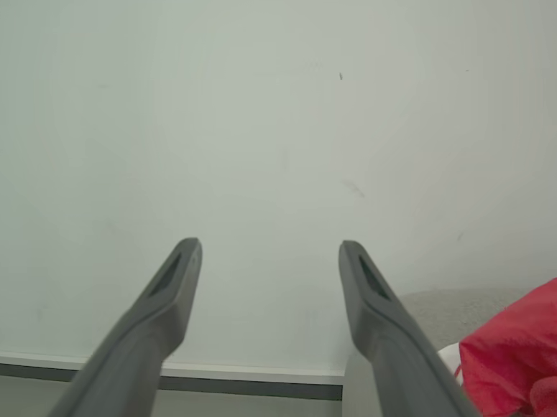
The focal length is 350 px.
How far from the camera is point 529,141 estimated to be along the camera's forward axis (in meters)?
0.485

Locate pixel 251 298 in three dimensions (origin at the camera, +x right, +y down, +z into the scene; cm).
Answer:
(-5.2, 16.6, 63.3)

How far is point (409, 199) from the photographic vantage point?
534 mm

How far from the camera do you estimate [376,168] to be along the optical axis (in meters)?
0.525

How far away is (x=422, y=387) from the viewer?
2.47 inches

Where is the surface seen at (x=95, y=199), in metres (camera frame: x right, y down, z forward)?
(-0.322, -0.016, 0.603)

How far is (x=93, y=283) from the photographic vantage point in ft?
2.180

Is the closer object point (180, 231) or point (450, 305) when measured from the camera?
point (450, 305)

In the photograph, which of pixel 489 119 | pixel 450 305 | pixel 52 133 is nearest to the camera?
pixel 450 305

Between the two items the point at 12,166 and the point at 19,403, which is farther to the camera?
the point at 19,403

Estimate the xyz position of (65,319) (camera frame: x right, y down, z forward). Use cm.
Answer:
(-45.1, 23.2, 70.7)

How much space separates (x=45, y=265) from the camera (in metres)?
0.665

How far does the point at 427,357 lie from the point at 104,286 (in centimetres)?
71.4

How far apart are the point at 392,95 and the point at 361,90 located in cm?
4.3

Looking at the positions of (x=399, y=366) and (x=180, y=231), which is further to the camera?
(x=180, y=231)

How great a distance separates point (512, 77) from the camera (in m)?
0.462

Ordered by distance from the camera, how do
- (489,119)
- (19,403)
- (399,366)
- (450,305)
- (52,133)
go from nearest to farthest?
(399,366) → (450,305) → (489,119) → (52,133) → (19,403)

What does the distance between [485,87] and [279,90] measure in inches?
10.91

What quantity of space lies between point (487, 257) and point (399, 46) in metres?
0.346

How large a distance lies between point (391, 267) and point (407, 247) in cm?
4.2

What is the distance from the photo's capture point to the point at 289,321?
64.0 centimetres

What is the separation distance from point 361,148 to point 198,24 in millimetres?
287

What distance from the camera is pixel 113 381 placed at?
0.061m
